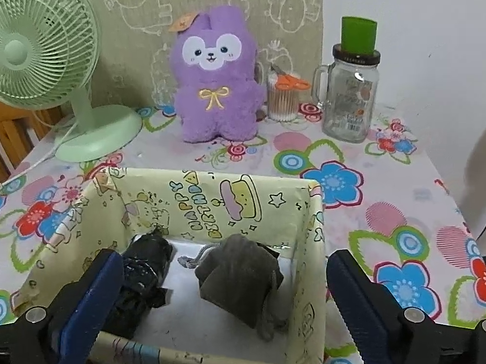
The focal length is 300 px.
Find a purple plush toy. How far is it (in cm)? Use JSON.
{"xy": [214, 84], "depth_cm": 41.7}
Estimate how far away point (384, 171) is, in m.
0.373
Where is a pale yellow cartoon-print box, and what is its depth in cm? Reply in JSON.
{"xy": [314, 229], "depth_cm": 19.2}
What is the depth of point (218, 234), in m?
0.273
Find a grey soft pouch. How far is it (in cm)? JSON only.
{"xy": [241, 283], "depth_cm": 21.1}
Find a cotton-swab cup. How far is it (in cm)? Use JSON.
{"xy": [285, 99], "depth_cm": 46.8}
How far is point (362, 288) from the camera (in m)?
0.084
